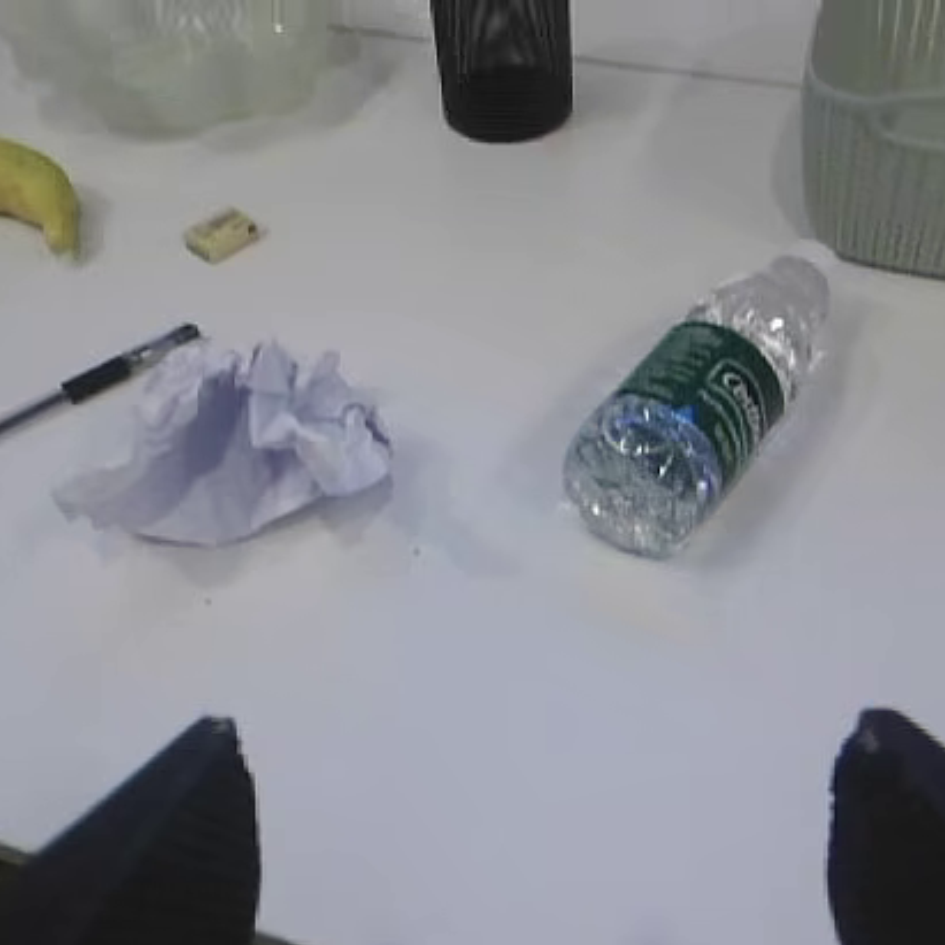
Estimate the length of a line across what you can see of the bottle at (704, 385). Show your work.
Real size ≈ 5.5 cm
Opposite edges: (660, 345), (761, 438)
Size in the image = sqrt((761 - 660)^2 + (438 - 345)^2) = 137 px
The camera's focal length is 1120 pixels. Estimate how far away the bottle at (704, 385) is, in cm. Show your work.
Distance = focal length * real size / size in the image = 1120 * 5.5 / 137 = 45.0 cm
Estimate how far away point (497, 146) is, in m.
0.670
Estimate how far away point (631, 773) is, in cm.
39.0
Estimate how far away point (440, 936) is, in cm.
35.6
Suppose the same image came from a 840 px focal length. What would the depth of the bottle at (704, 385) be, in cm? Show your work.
Distance = focal length * real size / size in the image = 840 * 5.5 / 137 = 33.7 cm
